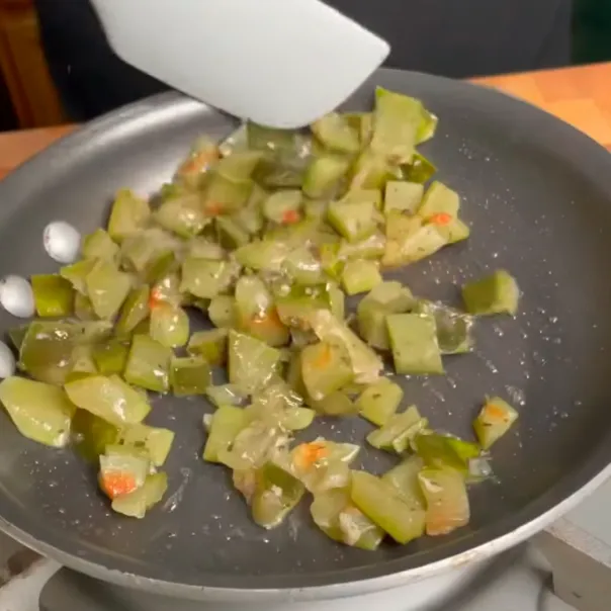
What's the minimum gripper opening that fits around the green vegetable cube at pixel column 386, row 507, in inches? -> 0.5 in
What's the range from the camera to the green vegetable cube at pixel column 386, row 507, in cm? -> 48.0 cm
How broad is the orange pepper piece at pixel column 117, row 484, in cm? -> 1.2 cm
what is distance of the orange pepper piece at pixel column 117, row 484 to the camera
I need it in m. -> 0.499 m
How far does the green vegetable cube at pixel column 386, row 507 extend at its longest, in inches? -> 1.2 in
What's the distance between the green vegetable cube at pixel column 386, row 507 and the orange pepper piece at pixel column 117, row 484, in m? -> 0.096 m
